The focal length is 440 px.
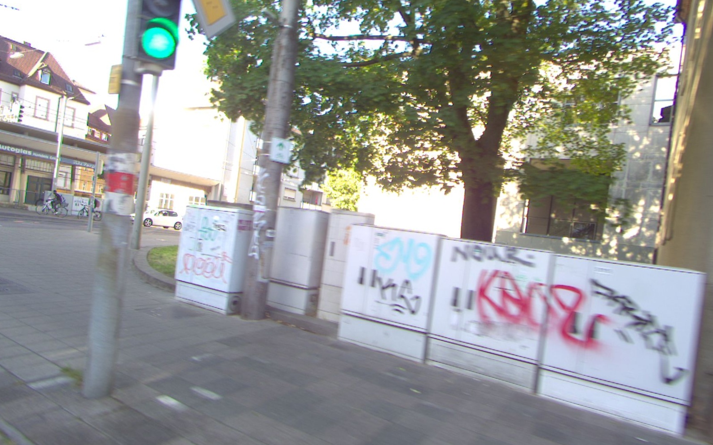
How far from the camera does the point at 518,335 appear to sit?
4.32 meters

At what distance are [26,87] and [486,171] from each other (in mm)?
60795

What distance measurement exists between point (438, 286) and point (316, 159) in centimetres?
512

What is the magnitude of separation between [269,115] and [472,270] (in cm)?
325

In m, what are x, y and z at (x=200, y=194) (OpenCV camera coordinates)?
(-16.68, -2.86, 47.56)

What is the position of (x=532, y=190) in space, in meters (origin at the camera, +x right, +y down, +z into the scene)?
(2.90, -0.51, 7.31)

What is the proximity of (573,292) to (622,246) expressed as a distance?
19995mm

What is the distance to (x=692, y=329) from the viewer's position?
11.8 ft

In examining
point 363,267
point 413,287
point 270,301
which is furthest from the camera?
point 270,301

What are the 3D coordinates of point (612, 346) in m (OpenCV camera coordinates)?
(2.29, 1.08, 3.90)

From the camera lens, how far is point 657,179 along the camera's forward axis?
2057 cm

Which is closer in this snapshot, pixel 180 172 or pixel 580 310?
pixel 580 310

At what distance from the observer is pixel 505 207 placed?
24174 mm

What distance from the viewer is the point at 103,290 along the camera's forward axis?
6.75 m

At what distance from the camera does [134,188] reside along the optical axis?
10.5ft

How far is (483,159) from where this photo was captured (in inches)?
348

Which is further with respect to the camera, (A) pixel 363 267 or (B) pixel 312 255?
(B) pixel 312 255

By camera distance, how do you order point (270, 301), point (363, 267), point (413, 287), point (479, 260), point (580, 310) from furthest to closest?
point (270, 301) → point (363, 267) → point (413, 287) → point (479, 260) → point (580, 310)

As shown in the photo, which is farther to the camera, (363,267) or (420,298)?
(363,267)

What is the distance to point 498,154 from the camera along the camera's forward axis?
832cm

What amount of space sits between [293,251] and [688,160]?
7.24 m

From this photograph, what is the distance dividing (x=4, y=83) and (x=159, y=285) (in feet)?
194

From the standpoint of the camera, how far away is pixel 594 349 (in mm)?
3973
